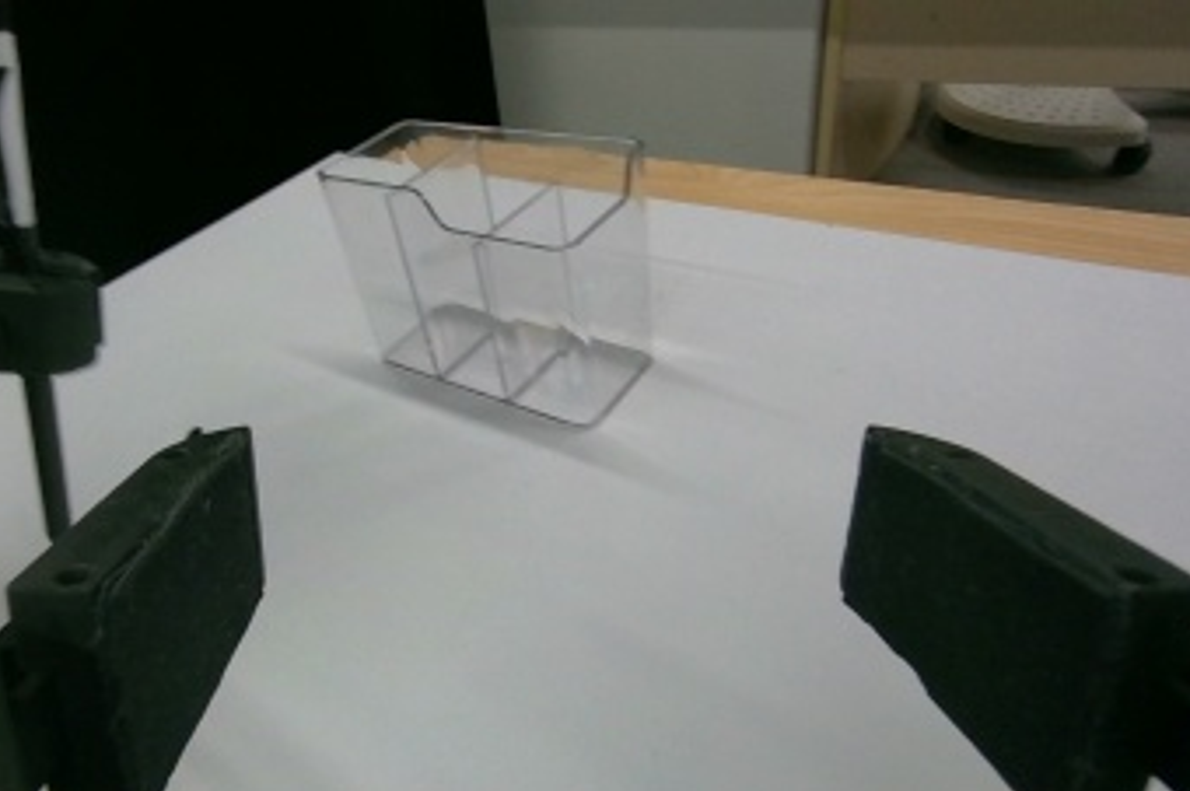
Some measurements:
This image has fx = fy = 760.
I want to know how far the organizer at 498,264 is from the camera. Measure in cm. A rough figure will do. 29cm.
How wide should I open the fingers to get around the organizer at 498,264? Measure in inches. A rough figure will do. 5in.
